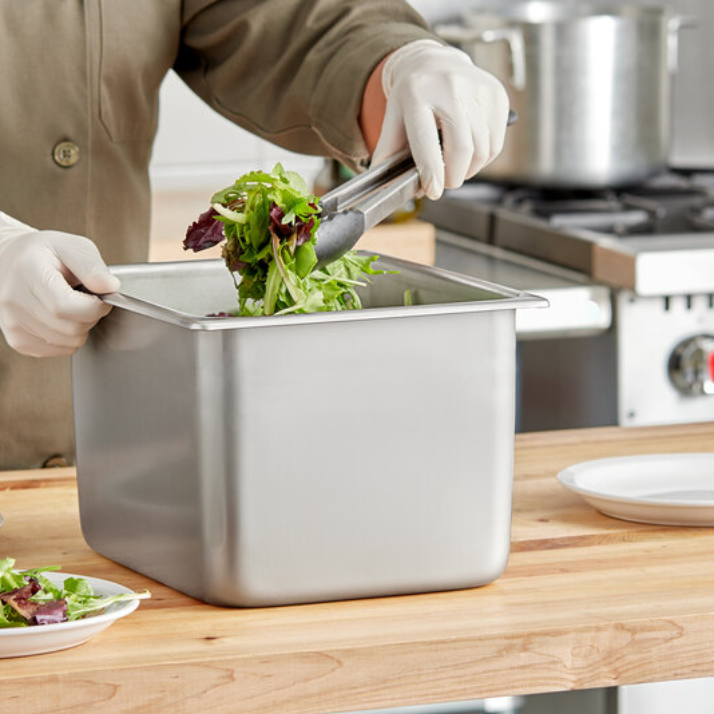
**How long is the stainless steel container @ (298, 439) at its longest point?**
approx. 0.32m

**How wide is the metal tongs @ (367, 202), for grasping purposes?**
approx. 0.04m

**At what distance from the camera does the stainless steel container @ (298, 439) appear?**
approx. 1.76m

**Depth reading at the white latex glove @ (31, 281)?**
approx. 1.87m

